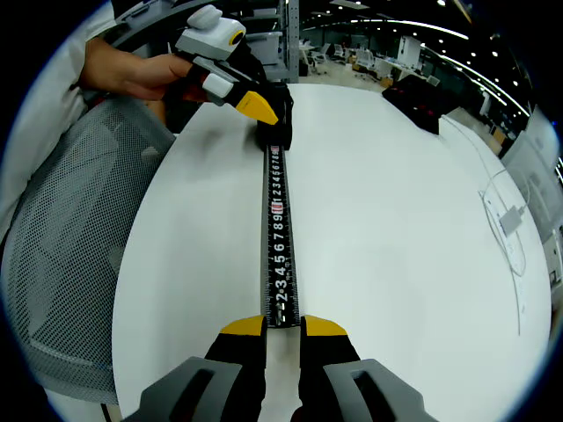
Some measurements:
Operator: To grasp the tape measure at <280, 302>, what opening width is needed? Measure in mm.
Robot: 23 mm
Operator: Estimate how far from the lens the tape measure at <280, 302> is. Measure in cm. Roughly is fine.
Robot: 12 cm
